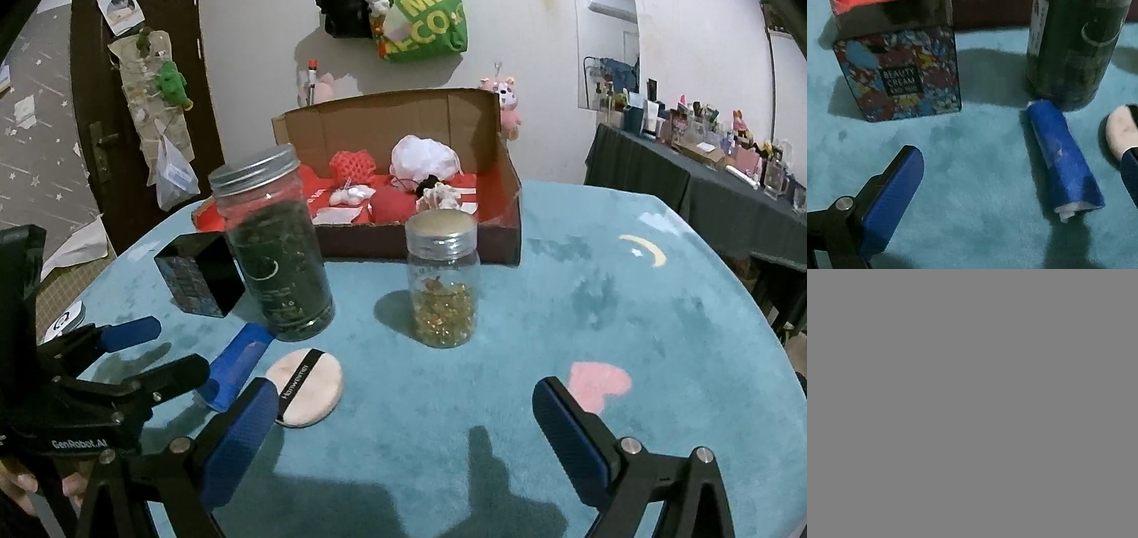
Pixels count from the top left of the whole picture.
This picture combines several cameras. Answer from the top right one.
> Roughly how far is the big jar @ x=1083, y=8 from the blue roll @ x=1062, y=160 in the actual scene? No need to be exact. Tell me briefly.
Straight line: 8 centimeters.
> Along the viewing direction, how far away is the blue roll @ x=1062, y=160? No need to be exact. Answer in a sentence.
I'd say 13 centimeters.
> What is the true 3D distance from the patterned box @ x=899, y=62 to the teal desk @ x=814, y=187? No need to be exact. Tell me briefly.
Roughly 10 centimeters in a straight line.
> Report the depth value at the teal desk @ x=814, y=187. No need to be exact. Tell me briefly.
Estimated at 14 centimeters.
